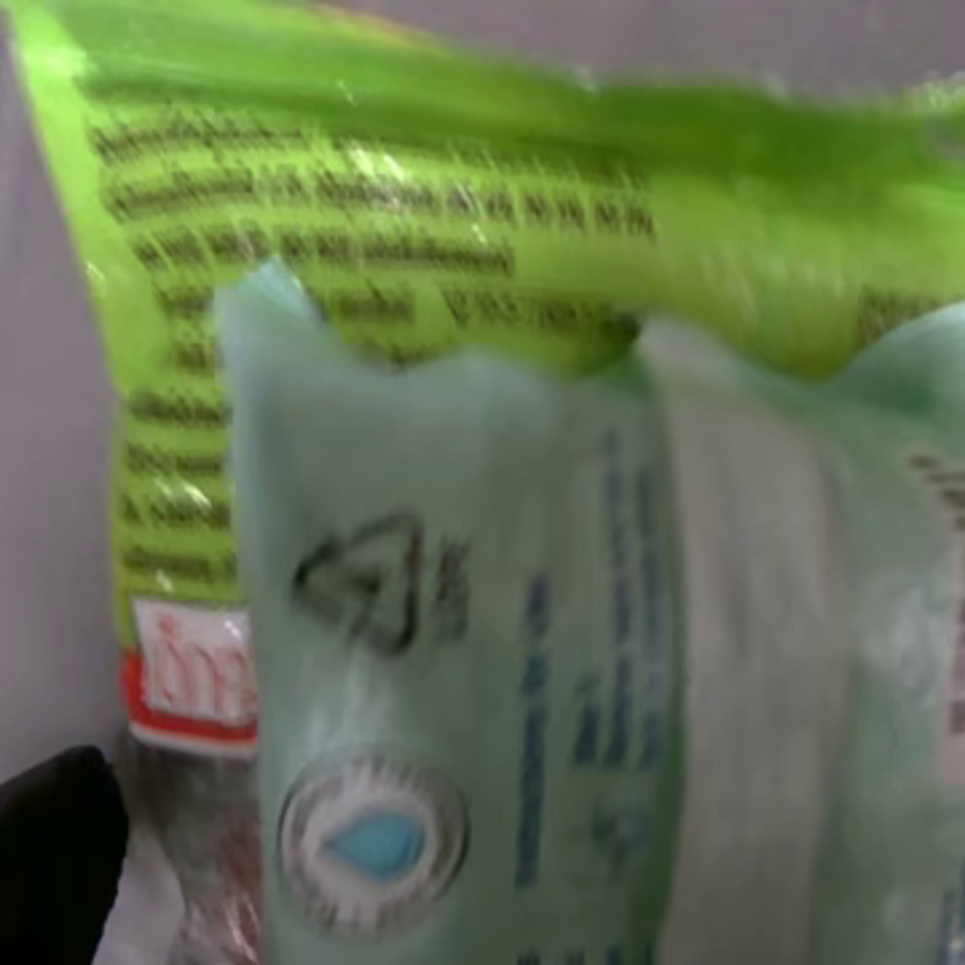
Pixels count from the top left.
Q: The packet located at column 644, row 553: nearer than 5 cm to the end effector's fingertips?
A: Yes
